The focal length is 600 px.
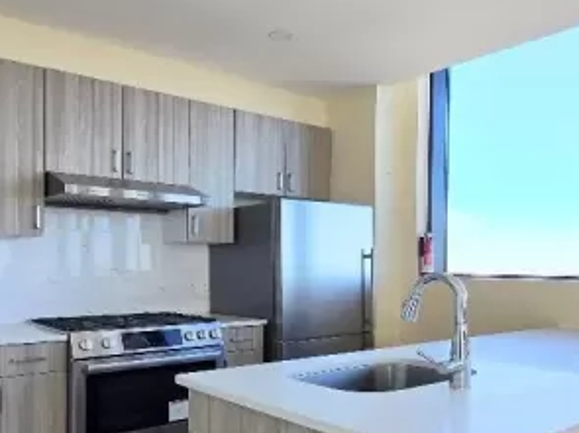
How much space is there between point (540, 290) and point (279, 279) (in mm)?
1545

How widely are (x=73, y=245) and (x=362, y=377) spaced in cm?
230

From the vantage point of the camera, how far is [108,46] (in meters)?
3.69

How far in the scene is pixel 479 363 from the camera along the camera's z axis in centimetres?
198

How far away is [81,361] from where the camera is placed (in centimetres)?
293

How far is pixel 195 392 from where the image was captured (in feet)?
5.95

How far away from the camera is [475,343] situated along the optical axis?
2.45 metres

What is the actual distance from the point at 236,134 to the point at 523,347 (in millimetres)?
2385

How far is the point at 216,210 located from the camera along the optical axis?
3.95 metres

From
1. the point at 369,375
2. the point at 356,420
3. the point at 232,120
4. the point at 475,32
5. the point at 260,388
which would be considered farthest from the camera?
the point at 232,120

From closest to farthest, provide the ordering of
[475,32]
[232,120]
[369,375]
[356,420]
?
[356,420], [369,375], [475,32], [232,120]

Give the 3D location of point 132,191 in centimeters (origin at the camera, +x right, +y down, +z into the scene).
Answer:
(-88, -13, 340)

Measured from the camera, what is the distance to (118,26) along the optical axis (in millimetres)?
3408

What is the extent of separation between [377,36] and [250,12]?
2.44 ft

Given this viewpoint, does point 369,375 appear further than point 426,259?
No

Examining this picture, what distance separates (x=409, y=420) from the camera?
1.27 m

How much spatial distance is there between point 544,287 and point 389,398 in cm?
239

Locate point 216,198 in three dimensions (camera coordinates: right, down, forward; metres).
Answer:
(-0.47, -0.10, 3.94)

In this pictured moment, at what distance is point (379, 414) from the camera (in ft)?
4.28

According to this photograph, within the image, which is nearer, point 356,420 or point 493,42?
point 356,420

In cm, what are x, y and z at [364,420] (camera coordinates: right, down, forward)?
(16, 44, 126)

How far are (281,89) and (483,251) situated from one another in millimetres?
1863

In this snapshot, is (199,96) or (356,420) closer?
(356,420)
